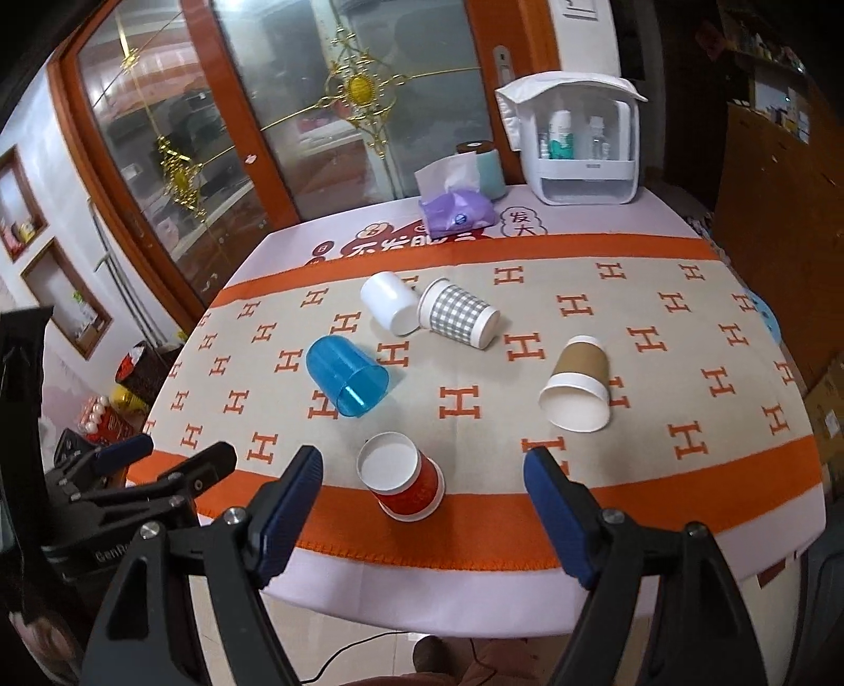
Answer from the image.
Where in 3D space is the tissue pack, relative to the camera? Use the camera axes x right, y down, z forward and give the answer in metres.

(0.065, -0.282, 0.556)

